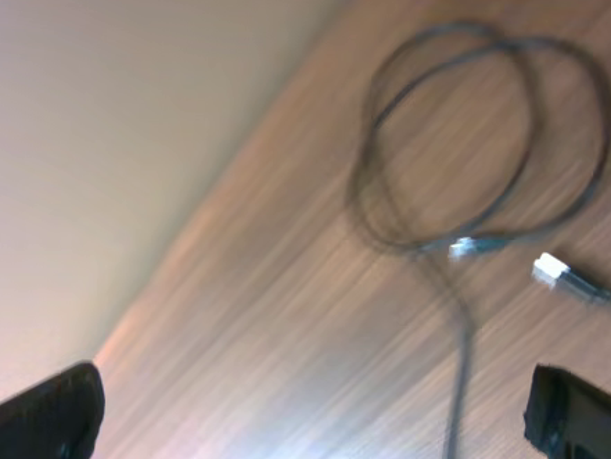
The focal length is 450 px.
**Question:** Tell me which of the surface at (x=247, y=398) and the surface at (x=100, y=362) sits nearer to the lens.
**Answer:** surface at (x=247, y=398)

**Question:** Pick the farther one: the surface at (x=326, y=431) or the surface at (x=67, y=143).
**Answer:** surface at (x=67, y=143)

**Question:** Say whether the surface at (x=370, y=156) is located less than 500 mm from the camera that shot this.
**Answer:** yes

**Question:** I need the actual distance from the surface at (x=247, y=398) to the surface at (x=67, y=143), not the on-screen one. Answer in millimeters. Just the number.
**Answer:** 224

